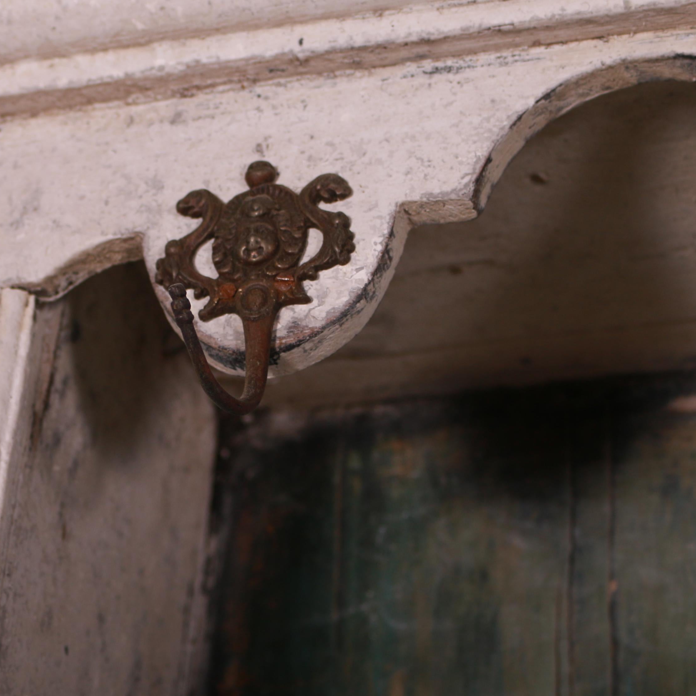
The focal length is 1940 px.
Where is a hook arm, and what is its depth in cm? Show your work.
Pixel: (252, 355)
Endpoints: (168, 287), (262, 398)
Span in the image = √((262 - 168)² + (398 - 287)²) = 145 px
Physical span ≈ 4.5 cm
Distance from the camera = focal length × physical span / span in the image = 1940 × 4.5 / 145 = 60.2 cm
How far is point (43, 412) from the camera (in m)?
0.68
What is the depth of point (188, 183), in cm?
66.1
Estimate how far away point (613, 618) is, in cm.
78.4
